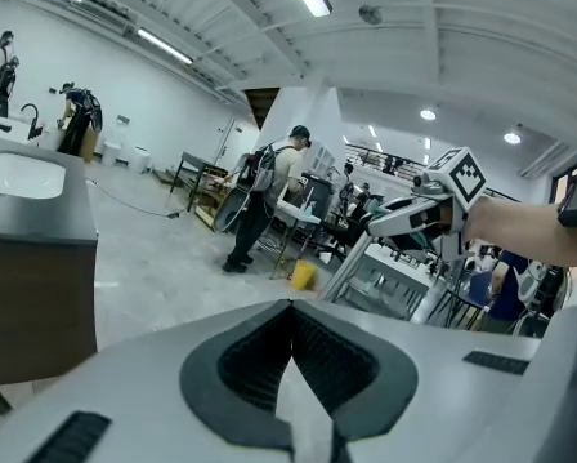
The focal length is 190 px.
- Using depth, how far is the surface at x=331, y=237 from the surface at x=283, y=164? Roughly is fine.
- I get 153 cm.
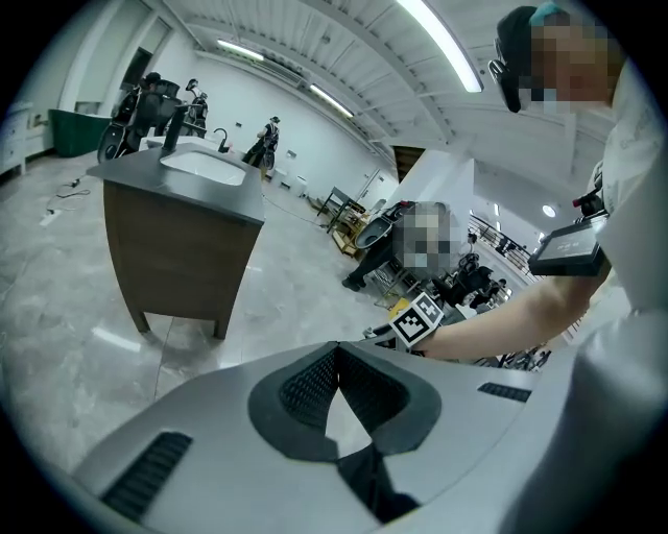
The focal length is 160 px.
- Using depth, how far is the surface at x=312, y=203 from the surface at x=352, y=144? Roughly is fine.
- I get 234 cm.
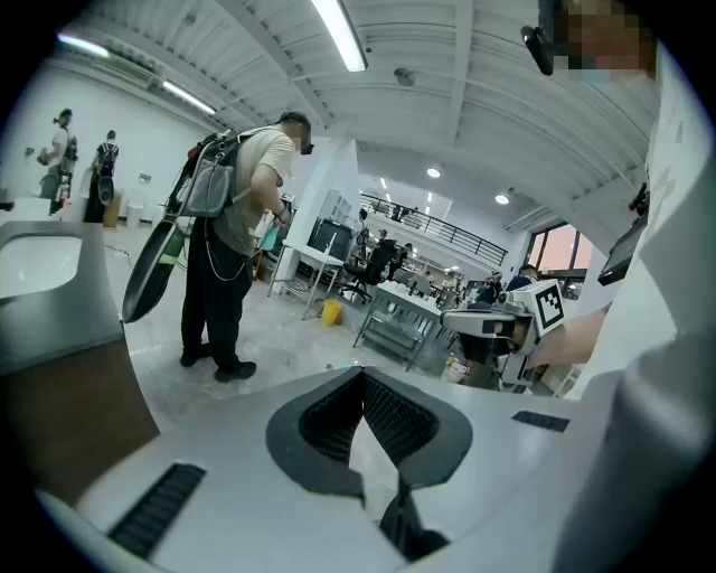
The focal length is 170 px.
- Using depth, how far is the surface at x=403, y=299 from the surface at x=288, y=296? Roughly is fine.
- I get 167 cm.
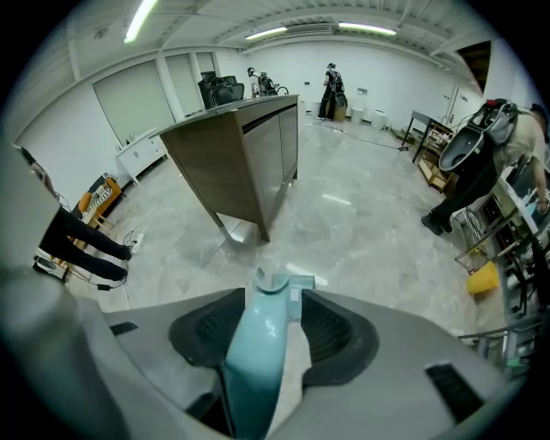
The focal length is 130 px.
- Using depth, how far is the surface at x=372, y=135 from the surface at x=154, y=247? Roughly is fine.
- I get 418 cm.
